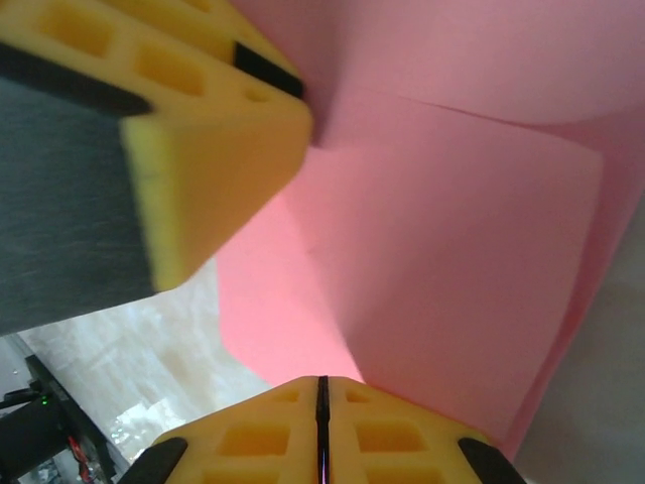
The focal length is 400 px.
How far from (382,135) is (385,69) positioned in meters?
0.012

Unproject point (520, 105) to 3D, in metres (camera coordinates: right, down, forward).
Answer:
(0.030, -0.021, 0.060)

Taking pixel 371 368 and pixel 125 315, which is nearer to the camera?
pixel 371 368

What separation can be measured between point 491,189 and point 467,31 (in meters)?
0.025

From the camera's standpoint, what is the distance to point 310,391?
0.080 metres

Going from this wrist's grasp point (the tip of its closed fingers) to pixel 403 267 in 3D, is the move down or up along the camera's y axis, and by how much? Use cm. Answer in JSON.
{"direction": "up", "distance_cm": 3.1}

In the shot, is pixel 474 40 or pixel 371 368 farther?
pixel 371 368

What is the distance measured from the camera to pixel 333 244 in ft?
0.312

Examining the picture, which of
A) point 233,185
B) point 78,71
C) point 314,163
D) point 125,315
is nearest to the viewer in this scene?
point 78,71

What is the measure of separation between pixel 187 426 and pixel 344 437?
0.089 ft

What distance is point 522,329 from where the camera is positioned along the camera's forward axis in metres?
0.071

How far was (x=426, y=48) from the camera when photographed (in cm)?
6.5

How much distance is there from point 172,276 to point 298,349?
0.193ft

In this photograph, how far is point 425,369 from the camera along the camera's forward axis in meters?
0.089

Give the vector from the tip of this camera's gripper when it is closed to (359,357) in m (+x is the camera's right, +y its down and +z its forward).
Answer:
(0.009, -0.007, 0.009)

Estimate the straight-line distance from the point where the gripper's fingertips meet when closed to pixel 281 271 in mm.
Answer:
36

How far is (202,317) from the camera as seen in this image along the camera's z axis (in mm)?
152

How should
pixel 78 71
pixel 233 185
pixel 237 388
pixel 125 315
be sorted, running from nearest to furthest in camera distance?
pixel 78 71
pixel 233 185
pixel 237 388
pixel 125 315

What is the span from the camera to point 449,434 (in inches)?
2.53

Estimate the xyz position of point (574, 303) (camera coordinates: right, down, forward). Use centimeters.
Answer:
(4.1, 0.9, 6.4)

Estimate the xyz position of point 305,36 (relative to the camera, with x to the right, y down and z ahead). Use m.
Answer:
(-0.003, -0.043, 0.080)

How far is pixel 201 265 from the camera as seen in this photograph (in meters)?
0.073

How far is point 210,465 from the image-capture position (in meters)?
0.057

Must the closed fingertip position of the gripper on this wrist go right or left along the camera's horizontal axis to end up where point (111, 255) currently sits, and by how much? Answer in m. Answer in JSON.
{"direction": "left", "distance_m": 0.033}

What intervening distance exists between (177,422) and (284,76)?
199 millimetres

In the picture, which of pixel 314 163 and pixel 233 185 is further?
pixel 314 163

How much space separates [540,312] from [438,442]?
28 millimetres
